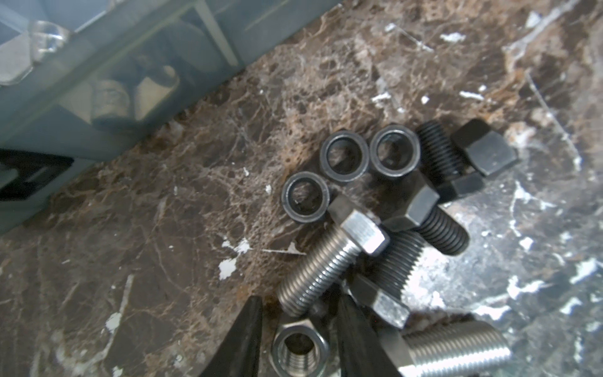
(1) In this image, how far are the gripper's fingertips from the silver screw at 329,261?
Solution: 1.2 inches
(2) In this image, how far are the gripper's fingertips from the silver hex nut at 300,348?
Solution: 0.7 inches
